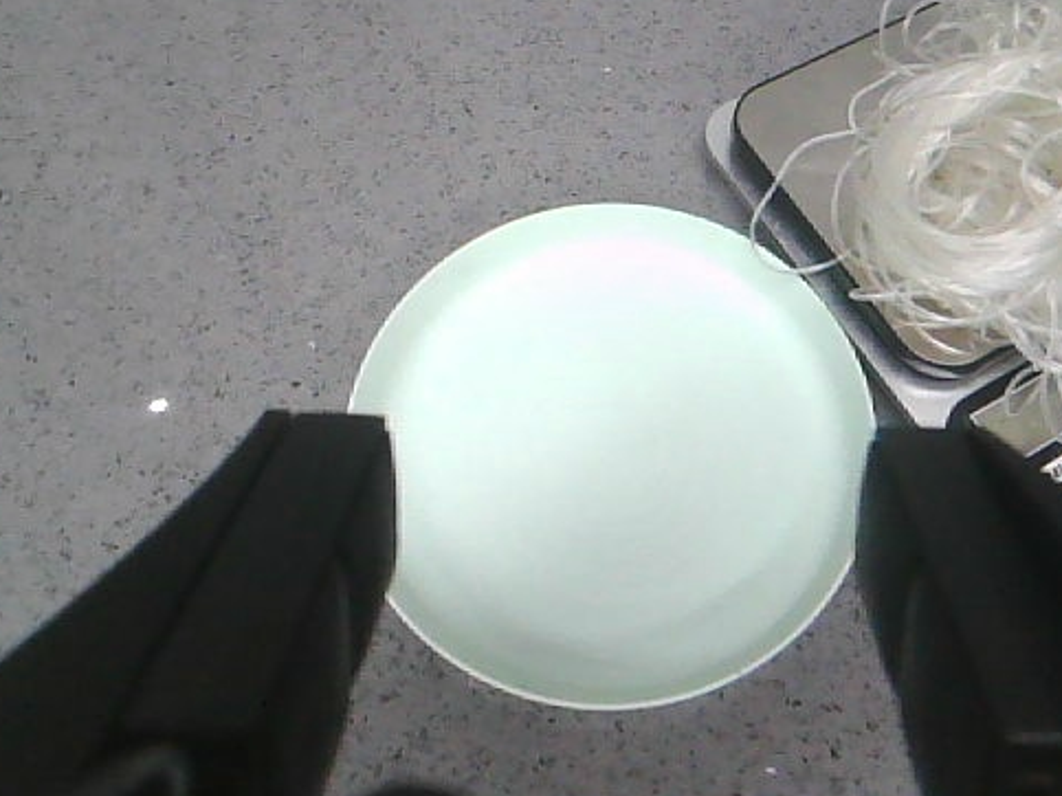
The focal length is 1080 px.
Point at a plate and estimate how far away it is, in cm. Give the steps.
Location: (623, 403)
Edges: (569, 206), (671, 700)
Apparent size = √((671 − 569)² + (700 − 206)²) = 504 px
Physical size ≈ 18.1 cm
Depth = focal length × physical size ÷ apparent size = 1080 × 18.1 ÷ 504 = 38.8 cm
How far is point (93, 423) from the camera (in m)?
0.394
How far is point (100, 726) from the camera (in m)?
0.069
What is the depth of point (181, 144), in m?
0.459
